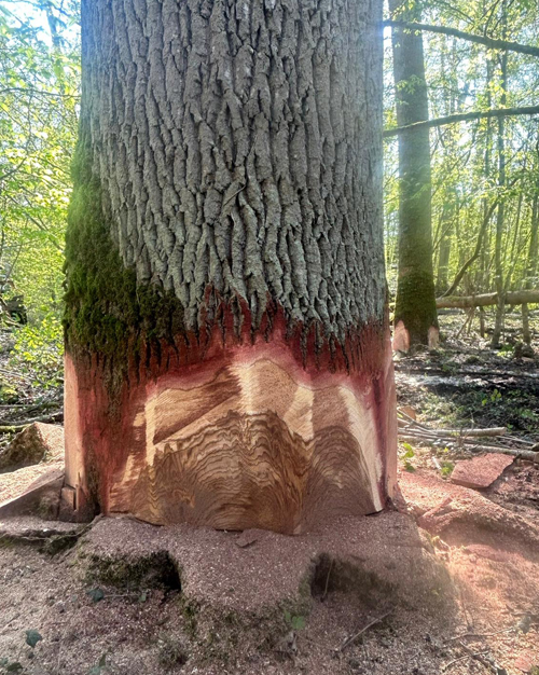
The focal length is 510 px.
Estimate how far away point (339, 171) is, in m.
1.493
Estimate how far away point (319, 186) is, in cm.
146.5
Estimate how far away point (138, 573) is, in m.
1.365
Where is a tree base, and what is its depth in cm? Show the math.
Position in the image: (234, 440)
Endpoints: (66, 440), (392, 440)
Apparent size = 392 − 66 = 326 px
Actual size ≈ 95.0 cm
Depth = focal length × actual size / apparent size = 510 × 95.0 / 326 = 148.6 cm
